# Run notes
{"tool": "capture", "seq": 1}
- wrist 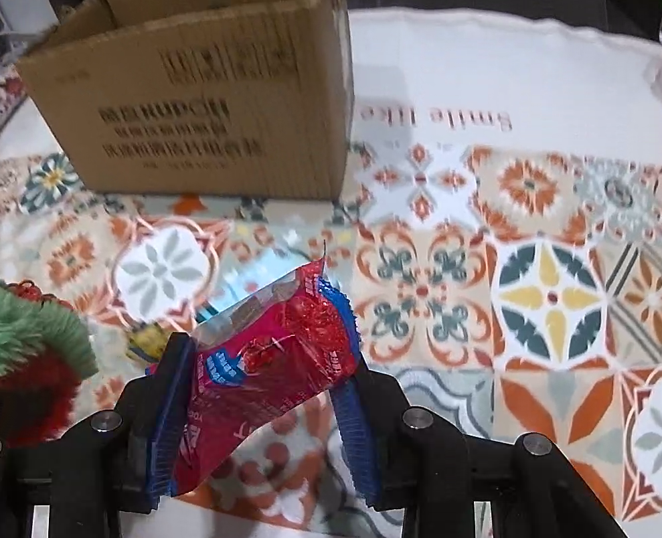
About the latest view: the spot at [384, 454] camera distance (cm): 7.6
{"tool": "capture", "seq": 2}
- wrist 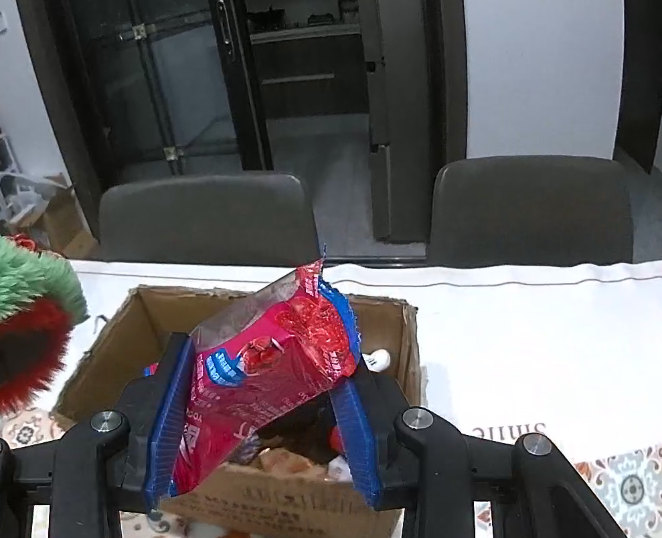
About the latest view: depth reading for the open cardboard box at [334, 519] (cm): 21.7
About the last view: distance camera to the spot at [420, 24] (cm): 122.4
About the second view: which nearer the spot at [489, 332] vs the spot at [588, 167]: spot at [489, 332]
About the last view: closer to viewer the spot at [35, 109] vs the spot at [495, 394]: spot at [495, 394]
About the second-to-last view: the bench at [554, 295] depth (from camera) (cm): 24.5
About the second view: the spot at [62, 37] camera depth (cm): 116.7
